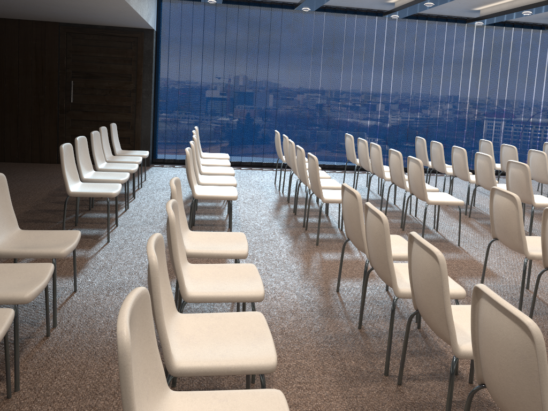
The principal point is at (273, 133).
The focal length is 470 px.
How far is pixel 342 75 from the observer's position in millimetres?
9026

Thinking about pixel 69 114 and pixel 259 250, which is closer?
pixel 259 250

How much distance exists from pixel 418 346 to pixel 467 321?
0.72 m

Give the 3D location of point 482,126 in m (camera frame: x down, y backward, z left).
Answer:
(-0.14, -9.58, -4.26)

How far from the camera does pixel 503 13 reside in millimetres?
7518

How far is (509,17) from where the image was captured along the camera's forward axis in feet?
25.3

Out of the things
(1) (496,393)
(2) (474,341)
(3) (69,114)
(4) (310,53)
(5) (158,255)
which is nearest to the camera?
(1) (496,393)

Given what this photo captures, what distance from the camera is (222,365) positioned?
1.84 m

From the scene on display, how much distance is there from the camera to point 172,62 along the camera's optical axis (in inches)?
338

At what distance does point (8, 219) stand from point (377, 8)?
7.39 m

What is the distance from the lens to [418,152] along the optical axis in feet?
25.1

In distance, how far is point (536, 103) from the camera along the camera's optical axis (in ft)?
31.7

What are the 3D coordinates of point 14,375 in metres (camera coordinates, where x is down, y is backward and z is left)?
(1.26, -2.43, 1.34)

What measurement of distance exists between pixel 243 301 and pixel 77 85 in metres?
6.84

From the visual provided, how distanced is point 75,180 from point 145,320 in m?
3.57

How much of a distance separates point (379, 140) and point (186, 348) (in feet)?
25.4

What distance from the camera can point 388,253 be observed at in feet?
8.54

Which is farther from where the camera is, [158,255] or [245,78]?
[245,78]

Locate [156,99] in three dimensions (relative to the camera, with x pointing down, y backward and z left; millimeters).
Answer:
(-620, -8604, 2155)

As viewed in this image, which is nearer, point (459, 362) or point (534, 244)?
point (459, 362)

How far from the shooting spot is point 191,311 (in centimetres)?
323

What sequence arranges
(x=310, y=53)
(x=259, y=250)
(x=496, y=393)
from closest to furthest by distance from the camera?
(x=496, y=393) → (x=259, y=250) → (x=310, y=53)

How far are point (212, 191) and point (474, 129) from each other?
22.5 ft
